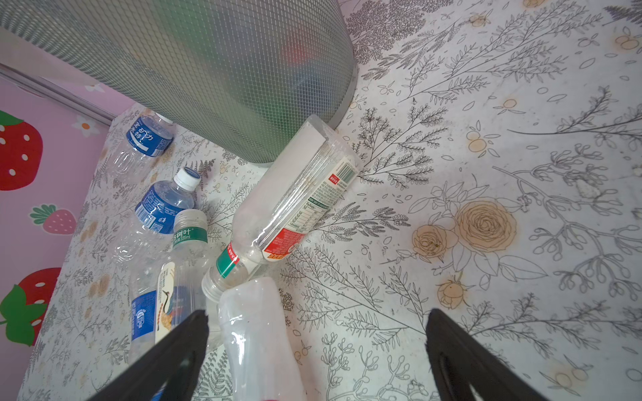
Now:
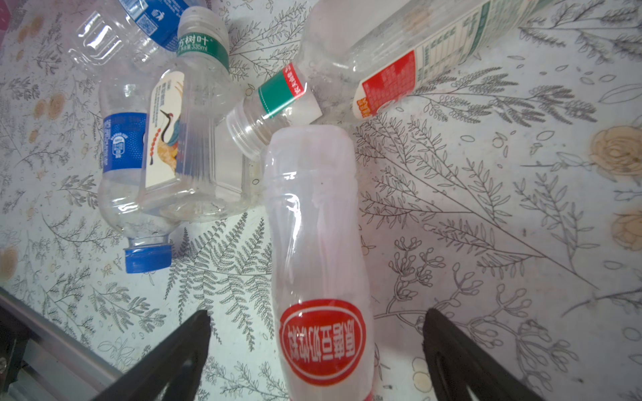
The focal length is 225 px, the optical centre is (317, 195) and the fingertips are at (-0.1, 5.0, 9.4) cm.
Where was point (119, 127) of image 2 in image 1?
[140, 306]
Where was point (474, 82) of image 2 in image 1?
[344, 214]
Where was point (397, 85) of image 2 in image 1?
[288, 240]
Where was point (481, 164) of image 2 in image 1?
[359, 268]
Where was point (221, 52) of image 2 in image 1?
[200, 233]
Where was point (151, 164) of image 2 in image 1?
[158, 330]
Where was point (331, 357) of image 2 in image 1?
out of view
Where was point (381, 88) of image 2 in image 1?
[278, 246]
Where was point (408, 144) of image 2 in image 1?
[317, 264]
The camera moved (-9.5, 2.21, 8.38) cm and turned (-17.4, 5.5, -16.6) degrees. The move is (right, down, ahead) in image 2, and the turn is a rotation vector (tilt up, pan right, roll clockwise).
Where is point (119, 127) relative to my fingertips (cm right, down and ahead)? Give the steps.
Same point in image 1: (140, 306)
Lens distortion: small, but non-square pixels can throw off triangulation
Estimated depth ≈ 16.7 cm
Right of the camera ≈ -14.7 cm
Down from the camera ≈ -4.7 cm
Offset = (right, down, depth) − fingertips = (-14.7, -4.7, 16.7) − (-0.1, 5.0, 9.4) = (-14.6, -9.7, 7.3) cm
Between the fingers? no
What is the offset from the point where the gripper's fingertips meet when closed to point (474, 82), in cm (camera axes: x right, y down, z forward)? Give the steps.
Same point in image 1: (344, 214)
Lens distortion: small
With the camera's turn undone = (344, 214) rotated by (17.4, -5.5, 16.6) degrees = (326, 150)
Parallax in x = 326 − 474 = -148 px
Pixels from centre = 326 − 317 = 9 px
Depth = (focal length × move right − pixels from centre × move ahead) ÷ parallax = (225 × (-9.5) − 9 × 8.38) ÷ (-148) = (-2137.5 − 75.42) ÷ (-148) = -2212.92 ÷ (-148) = 15.0 cm
Right of the camera ≈ 10.5 cm
Down from the camera ≈ -7.1 cm
Offset = (right, down, depth) − fingertips = (10.5, -7.1, 15.0) − (-0.1, 5.0, 9.4) = (10.6, -12.1, 5.6) cm
Between the fingers? no
